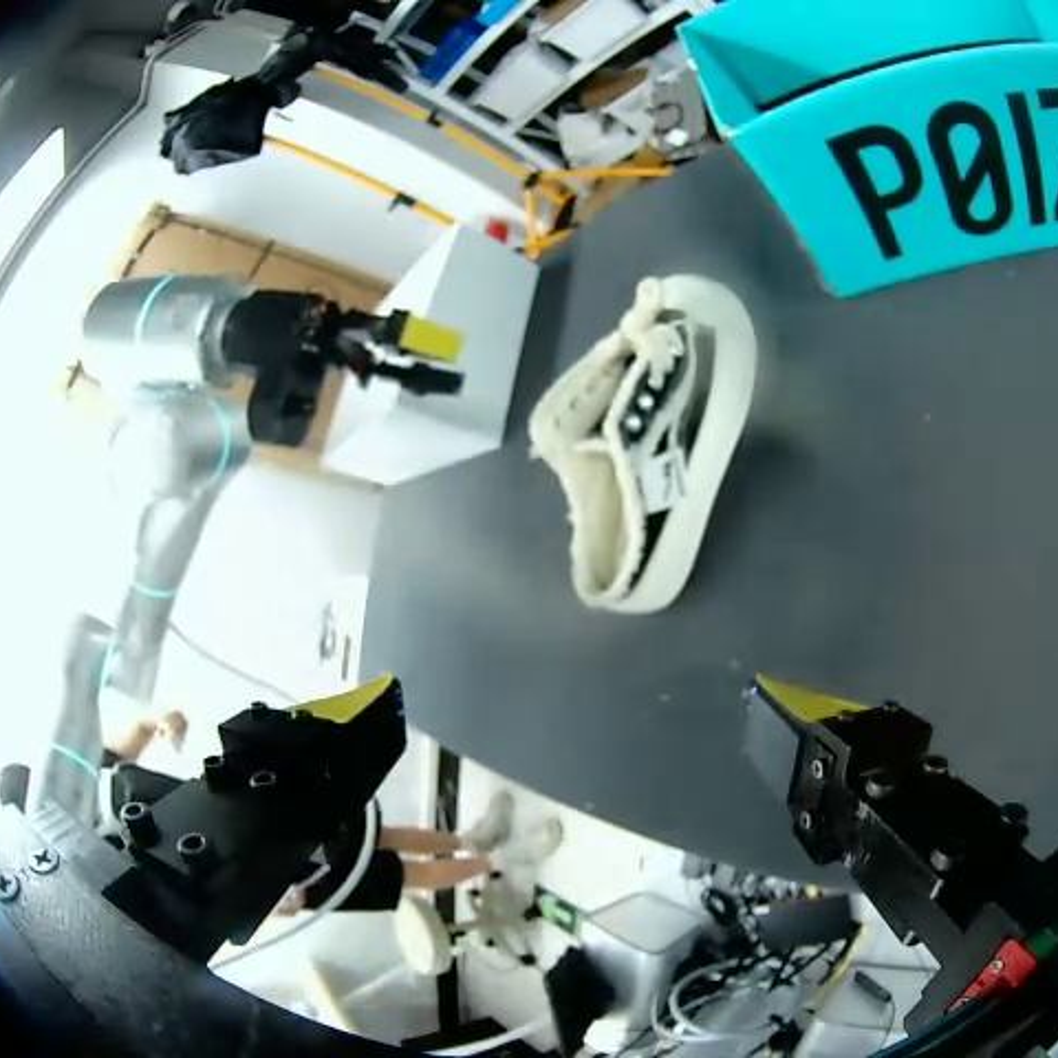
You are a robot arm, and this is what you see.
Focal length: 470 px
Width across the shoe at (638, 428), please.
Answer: 133 mm.
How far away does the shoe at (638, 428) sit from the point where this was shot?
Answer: 267 mm.
